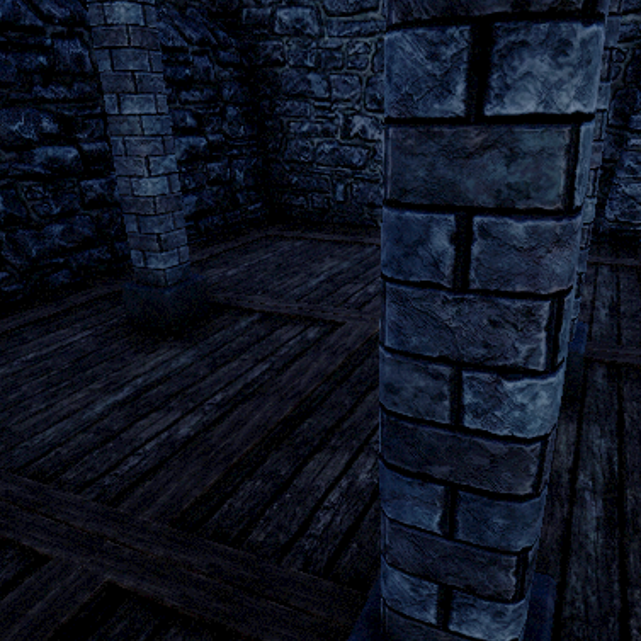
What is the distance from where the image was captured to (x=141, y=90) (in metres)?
4.33

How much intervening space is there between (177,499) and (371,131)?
23.7ft

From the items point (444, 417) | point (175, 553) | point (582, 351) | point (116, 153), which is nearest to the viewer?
point (444, 417)

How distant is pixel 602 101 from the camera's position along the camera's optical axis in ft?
9.45

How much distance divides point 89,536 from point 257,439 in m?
0.98

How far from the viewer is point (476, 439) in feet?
3.68

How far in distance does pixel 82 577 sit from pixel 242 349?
7.80 feet

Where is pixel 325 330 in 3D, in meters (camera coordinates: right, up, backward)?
(0.07, -0.09, -4.79)

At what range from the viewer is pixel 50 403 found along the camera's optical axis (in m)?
3.79

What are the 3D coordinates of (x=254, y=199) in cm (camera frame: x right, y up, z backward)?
(-105, 198, -916)

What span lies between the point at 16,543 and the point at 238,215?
6905 millimetres

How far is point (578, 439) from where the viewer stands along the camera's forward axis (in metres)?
3.06

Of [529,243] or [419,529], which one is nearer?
[529,243]

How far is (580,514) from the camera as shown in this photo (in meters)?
2.47

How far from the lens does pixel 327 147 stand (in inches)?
357

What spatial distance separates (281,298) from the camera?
18.6 feet

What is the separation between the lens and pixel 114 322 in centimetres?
520

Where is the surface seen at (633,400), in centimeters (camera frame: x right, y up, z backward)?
(207, -53, -341)

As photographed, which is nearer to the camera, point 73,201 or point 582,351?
point 582,351

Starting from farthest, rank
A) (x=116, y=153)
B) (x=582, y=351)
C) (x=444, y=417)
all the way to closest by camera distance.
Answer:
1. (x=116, y=153)
2. (x=582, y=351)
3. (x=444, y=417)

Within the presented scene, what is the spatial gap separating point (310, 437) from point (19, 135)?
4.53m

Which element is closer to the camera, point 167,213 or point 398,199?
point 398,199

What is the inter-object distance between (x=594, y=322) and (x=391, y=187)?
435cm
